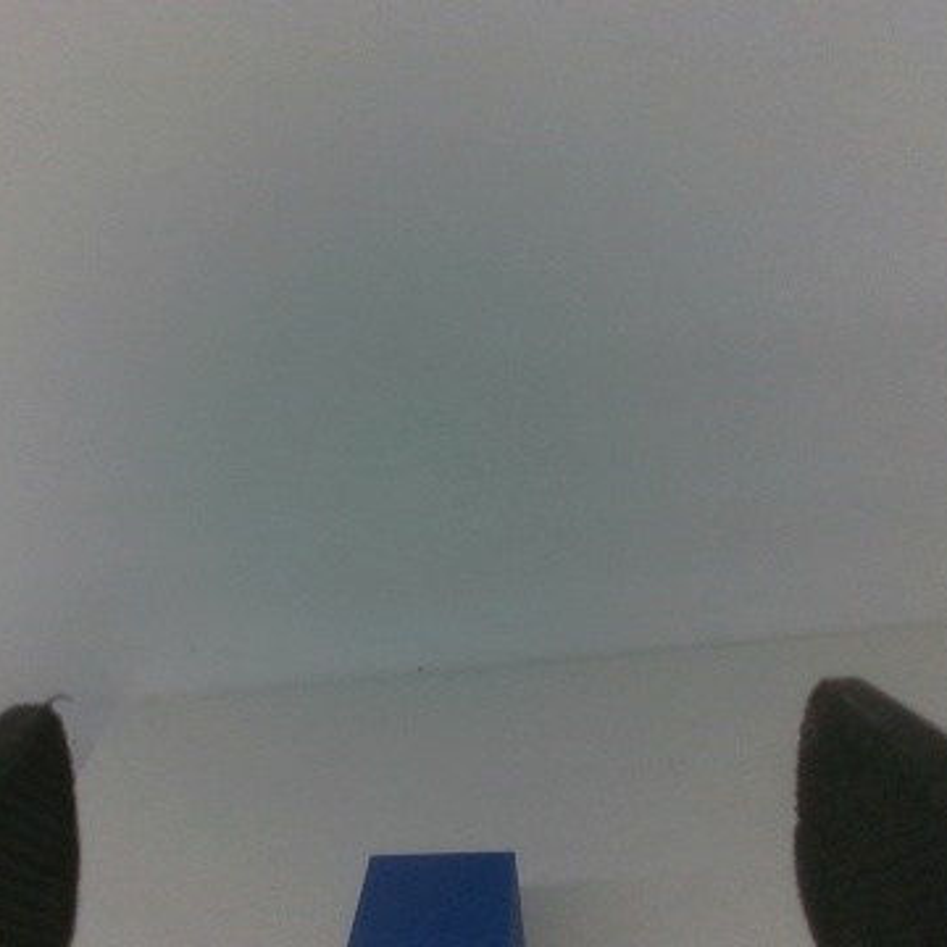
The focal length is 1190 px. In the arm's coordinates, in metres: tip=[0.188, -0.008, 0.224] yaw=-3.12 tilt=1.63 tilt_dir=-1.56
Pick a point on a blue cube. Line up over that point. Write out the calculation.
Blue cube: at (443, 898)
Spot straight below the gripper: below the image
Offset right in the image: about -0.004 m
Offset up in the image: about 0.220 m
Image right, in the arm's axes = (cos(yaw), sin(yaw)) = (cos(-3.12), sin(-3.12)) = (-1.000, -0.022)
Image up, in the arm's axes = (-sin(yaw), cos(yaw)) = (0.022, -1.000)
Move = offset right * image right + offset up * image up = -0.004 * (-1.000, -0.022) + 0.220 * (0.022, -1.000) = (0.009, -0.220) m
Target = tip + move = (0.188, -0.008) + (0.009, -0.220) = (0.197, -0.228) m
Length of the move = sqrt(0.009^2 + (-0.220)^2) = 0.220 m
Lined up already (within 0.02 m)? 0.220 >= 0.02, so no
